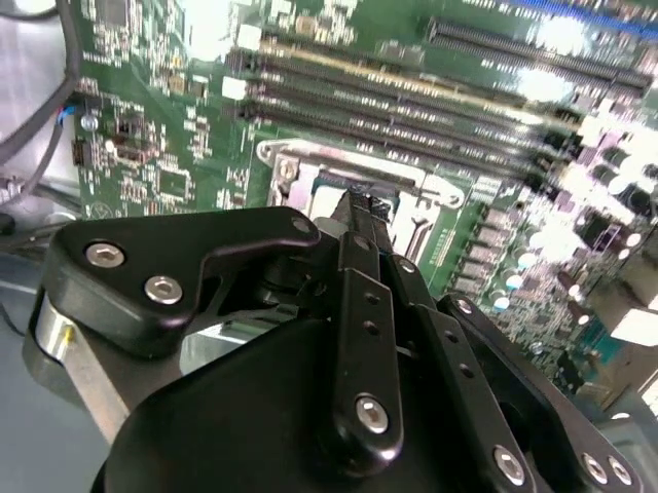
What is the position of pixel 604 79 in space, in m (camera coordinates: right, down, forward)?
(0.109, -0.065, 0.159)

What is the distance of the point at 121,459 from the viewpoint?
51mm

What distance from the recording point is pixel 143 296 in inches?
2.69

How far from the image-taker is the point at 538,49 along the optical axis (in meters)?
0.158

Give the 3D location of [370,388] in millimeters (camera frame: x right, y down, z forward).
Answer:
(7, 24, 66)

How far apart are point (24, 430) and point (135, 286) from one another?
0.566ft

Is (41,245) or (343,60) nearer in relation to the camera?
(343,60)

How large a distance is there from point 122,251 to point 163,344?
19 millimetres

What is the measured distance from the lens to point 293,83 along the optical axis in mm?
176

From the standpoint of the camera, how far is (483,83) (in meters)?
0.172

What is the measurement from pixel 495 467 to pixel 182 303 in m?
0.057

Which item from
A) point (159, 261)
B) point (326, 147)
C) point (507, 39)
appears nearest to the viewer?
point (159, 261)

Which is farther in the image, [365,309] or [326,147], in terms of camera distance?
[326,147]

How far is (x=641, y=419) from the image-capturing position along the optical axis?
0.199 metres

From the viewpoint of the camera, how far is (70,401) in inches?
3.09

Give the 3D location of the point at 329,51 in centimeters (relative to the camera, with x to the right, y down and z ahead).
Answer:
(0.1, -8.1, 17.1)

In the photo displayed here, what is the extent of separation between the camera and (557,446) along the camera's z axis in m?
0.081

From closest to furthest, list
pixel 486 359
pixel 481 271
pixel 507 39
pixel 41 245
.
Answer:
1. pixel 486 359
2. pixel 507 39
3. pixel 481 271
4. pixel 41 245

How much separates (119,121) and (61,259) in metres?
0.145

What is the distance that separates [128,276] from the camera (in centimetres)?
7.0

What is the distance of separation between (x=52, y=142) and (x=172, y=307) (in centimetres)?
14.6

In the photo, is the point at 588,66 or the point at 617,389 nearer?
the point at 588,66

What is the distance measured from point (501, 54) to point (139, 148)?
16.3 centimetres
